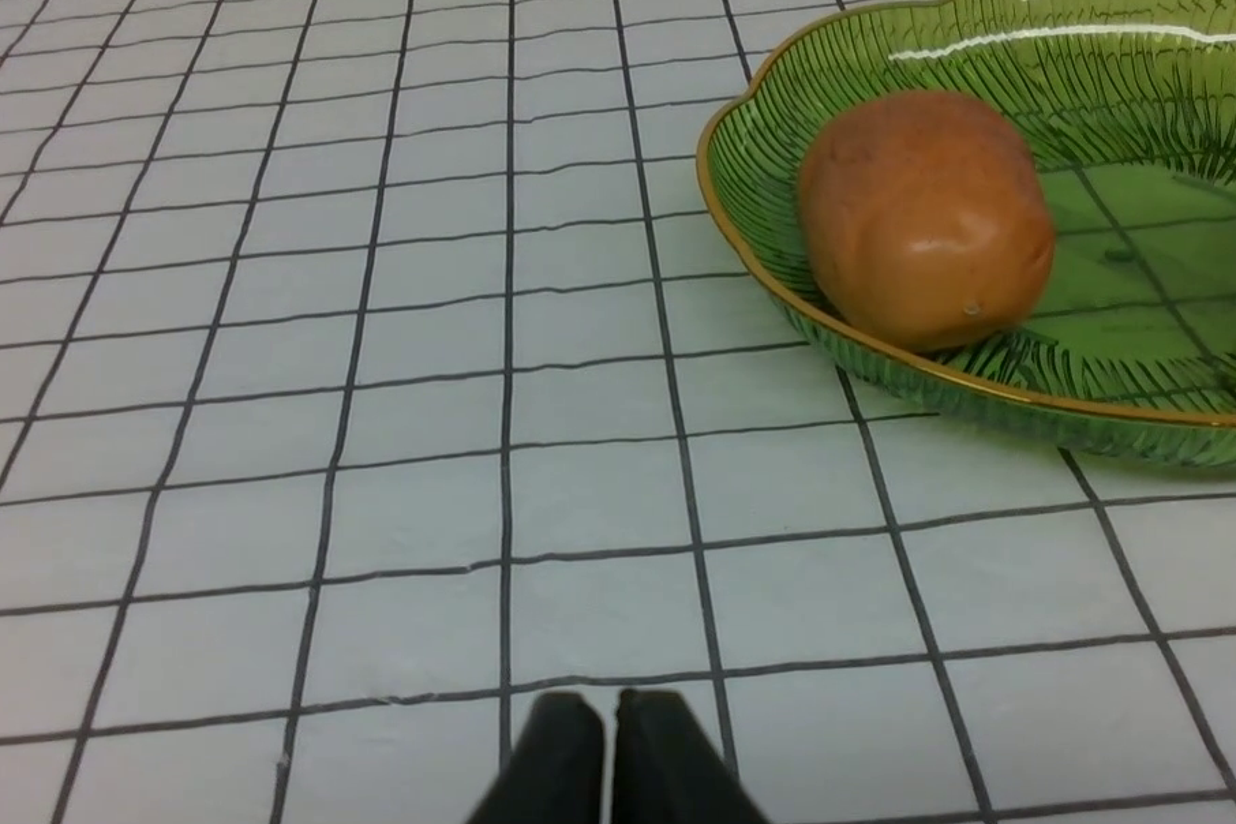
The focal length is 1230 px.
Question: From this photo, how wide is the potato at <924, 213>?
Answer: Around 6.1 cm.

